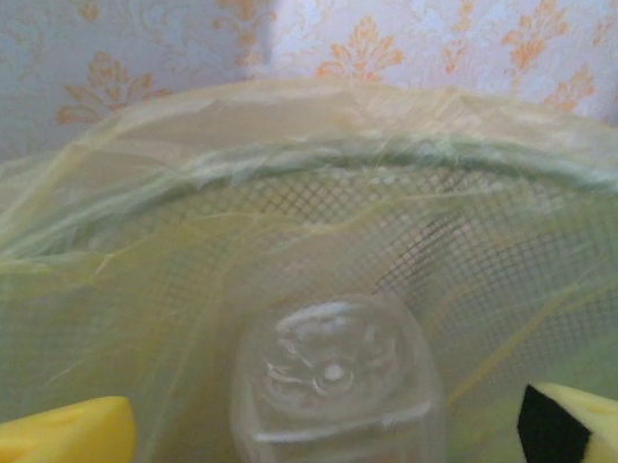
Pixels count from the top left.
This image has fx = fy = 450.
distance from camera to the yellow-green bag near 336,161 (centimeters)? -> Somewhere near 11.8 cm.
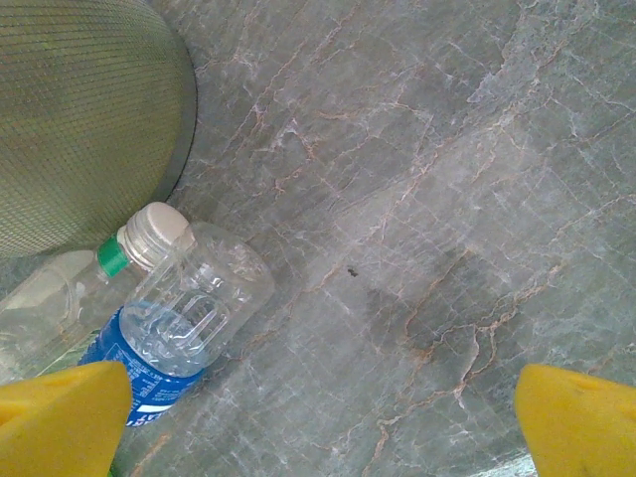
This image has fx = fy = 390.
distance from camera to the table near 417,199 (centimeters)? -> Somewhere near 23.0 cm.
